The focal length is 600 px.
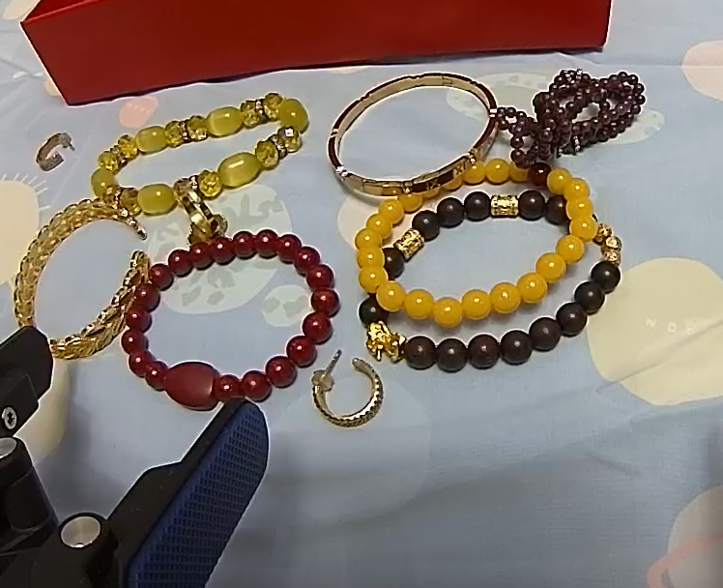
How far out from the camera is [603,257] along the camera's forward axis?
0.151m

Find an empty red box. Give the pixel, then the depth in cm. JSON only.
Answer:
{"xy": [353, 14], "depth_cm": 19.7}

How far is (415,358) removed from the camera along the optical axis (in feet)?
0.485

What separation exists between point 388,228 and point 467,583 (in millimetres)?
96

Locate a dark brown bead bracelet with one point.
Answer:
(507, 342)

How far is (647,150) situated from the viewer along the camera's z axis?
0.169m

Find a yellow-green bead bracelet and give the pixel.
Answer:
(198, 159)

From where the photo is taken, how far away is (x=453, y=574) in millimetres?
122

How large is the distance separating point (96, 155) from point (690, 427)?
0.756ft

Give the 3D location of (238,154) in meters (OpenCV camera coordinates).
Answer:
(-0.043, -0.046, 0.197)

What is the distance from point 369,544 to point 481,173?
0.110 metres

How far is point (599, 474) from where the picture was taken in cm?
12.5

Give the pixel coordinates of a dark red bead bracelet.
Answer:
(232, 318)

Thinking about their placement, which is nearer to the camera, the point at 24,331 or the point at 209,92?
the point at 24,331

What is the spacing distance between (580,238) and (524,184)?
3.4cm

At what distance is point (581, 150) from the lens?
17.5 centimetres

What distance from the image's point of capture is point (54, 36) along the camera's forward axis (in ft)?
0.701

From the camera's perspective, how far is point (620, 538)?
116 mm

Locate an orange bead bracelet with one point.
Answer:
[478, 255]

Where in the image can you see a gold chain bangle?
(87, 289)

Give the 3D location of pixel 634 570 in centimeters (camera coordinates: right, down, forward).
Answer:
(5.5, 6.2, 11.1)

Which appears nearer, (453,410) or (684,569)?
(684,569)

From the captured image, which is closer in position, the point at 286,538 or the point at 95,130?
the point at 286,538
